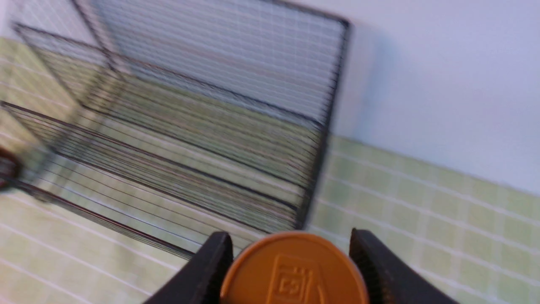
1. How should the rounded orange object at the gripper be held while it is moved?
With a gentle, steady grip
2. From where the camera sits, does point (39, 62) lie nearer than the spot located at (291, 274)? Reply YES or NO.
NO
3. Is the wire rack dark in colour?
Yes, the wire rack is black.
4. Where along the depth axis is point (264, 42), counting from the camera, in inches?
17.8
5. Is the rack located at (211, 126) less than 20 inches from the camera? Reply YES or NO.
NO
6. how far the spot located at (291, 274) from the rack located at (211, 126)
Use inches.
20.9
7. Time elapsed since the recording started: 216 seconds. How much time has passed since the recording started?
216 seconds
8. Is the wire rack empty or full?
Empty
